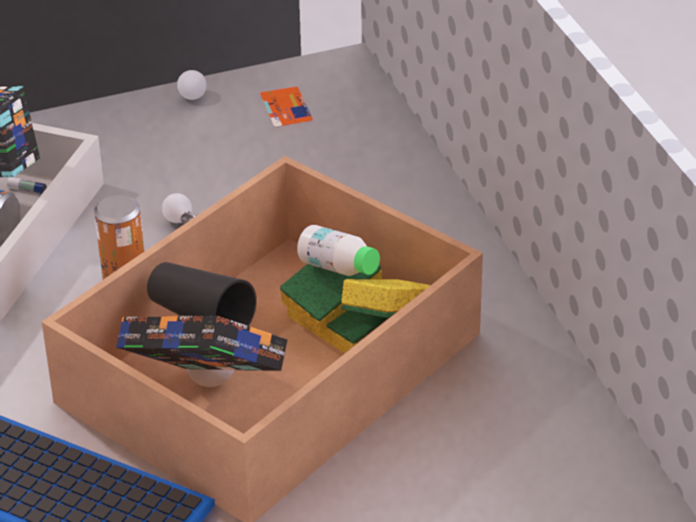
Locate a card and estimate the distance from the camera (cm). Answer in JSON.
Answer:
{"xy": [286, 106], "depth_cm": 268.4}

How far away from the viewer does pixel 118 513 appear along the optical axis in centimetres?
206.8

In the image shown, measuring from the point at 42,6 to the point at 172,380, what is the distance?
3.125ft

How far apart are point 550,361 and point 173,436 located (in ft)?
1.512

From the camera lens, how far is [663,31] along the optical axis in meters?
4.353

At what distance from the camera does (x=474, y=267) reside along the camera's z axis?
2234 mm

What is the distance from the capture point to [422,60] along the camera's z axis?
2.584 m

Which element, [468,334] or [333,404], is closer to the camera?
[333,404]

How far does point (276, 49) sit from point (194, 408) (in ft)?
4.130

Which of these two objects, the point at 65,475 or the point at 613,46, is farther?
the point at 613,46

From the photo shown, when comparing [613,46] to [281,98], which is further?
[613,46]

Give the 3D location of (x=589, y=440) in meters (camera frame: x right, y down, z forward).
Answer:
(0.265, 0.197, 2.167)

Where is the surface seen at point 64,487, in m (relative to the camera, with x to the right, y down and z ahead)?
(-0.301, 0.241, 2.100)

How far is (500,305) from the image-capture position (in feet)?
7.708

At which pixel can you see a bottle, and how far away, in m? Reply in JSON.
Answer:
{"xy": [337, 251], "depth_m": 2.237}

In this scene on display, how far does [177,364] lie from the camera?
2.186 m

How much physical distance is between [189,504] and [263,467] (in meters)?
0.094

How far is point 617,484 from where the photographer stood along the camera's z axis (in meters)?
2.115

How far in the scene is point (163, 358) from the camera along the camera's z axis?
7.089ft
